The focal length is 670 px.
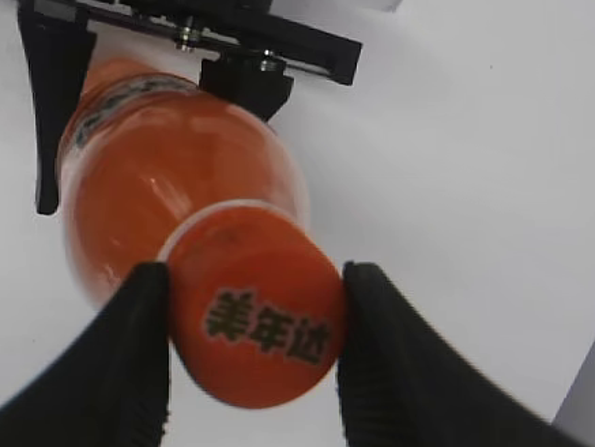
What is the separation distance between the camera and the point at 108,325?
95mm

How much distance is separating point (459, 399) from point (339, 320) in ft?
0.112

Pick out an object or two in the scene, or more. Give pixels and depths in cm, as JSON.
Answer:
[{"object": "cap", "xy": [255, 331], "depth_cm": 10.6}]

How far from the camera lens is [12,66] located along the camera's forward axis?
29.8 cm

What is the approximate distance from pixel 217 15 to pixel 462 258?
24.9 centimetres

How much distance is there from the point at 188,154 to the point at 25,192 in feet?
0.643

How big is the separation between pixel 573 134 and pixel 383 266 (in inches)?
5.63

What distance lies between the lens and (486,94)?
386 millimetres

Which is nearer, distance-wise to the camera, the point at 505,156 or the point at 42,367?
the point at 42,367

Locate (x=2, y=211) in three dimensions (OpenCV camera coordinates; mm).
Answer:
(-140, -5, 312)

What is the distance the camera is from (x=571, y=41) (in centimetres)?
39.5

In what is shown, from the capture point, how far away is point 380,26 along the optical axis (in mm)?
354

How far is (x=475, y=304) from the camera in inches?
16.56

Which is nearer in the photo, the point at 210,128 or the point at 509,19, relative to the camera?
the point at 210,128

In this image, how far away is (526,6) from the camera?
1.246 feet

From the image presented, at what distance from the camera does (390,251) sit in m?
0.391

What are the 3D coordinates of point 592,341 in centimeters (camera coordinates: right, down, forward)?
(19.4, 7.7, 45.9)

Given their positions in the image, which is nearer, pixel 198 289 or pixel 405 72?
pixel 198 289
